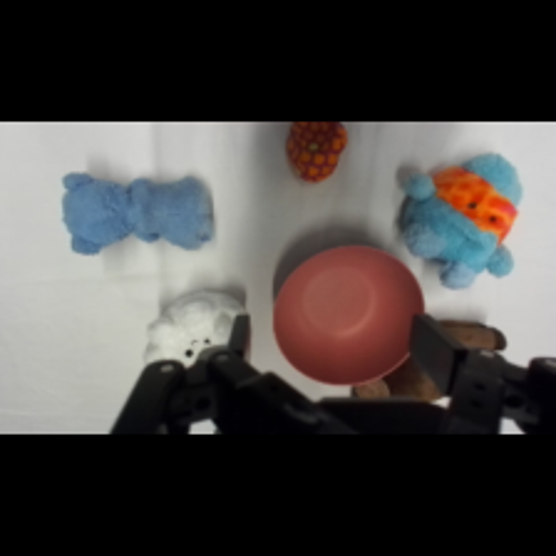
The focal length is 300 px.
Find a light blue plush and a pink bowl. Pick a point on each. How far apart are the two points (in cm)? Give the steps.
Light blue plush: at (98, 212), depth ≈ 30.7 cm
Pink bowl: at (343, 316), depth ≈ 41.0 cm
Difference in the image plane ≈ 29.8 cm
Depth difference = 41.0 − 30.7 = 10.3 cm
Total distance = √(difference in the image plane² + depth difference²) = √(29.8² + 10.3²) = 31.5 cm
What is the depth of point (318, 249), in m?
0.39
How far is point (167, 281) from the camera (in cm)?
39.8
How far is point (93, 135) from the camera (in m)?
0.34
